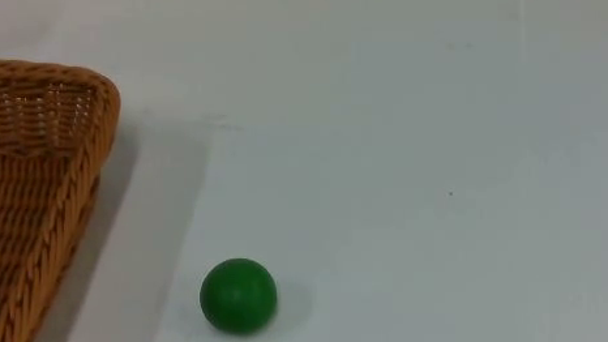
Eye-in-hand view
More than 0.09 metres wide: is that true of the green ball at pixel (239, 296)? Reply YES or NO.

NO

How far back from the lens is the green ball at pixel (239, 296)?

451 millimetres

